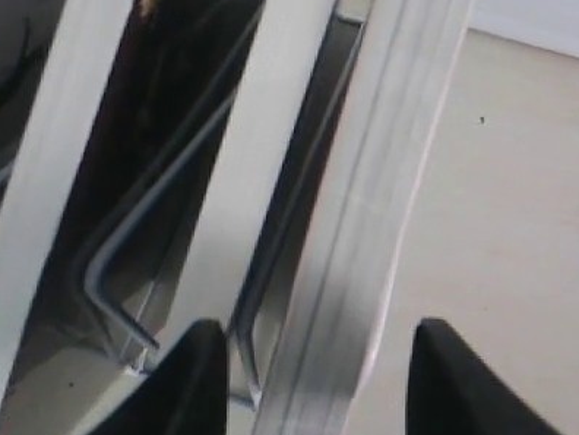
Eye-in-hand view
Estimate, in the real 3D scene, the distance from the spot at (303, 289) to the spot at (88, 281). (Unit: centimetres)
Approximately 6 cm.
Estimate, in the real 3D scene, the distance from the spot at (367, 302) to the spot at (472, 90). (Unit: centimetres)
Approximately 23 cm.
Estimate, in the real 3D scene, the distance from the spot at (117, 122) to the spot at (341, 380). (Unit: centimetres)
Approximately 7 cm.
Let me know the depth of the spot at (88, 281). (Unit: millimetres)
About 164 mm.
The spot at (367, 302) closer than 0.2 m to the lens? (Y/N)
Y
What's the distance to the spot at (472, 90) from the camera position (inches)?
Estimated at 13 in.
